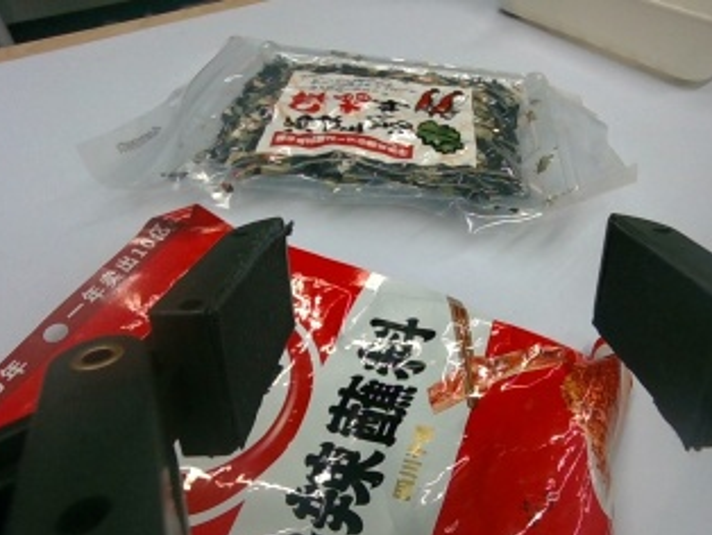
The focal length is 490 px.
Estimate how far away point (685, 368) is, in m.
0.083
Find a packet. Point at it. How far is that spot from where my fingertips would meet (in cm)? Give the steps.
Where the fingertips would meet: pixel (436, 251), depth ≈ 10.8 cm
Packet: pixel (441, 139), depth ≈ 27.8 cm
Forward = object depth - fingertip depth = 27.8 - 10.8 = 17.0 cm
Right of the fingertips ≈ 1.0 cm
Down from the fingertips ≈ -7.1 cm
Total distance = √(forward² + right² + down²) = √(17.0² + 1.0² + (-7.1)²) = 18.5 cm
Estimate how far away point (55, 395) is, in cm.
6.5
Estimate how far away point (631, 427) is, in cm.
18.4
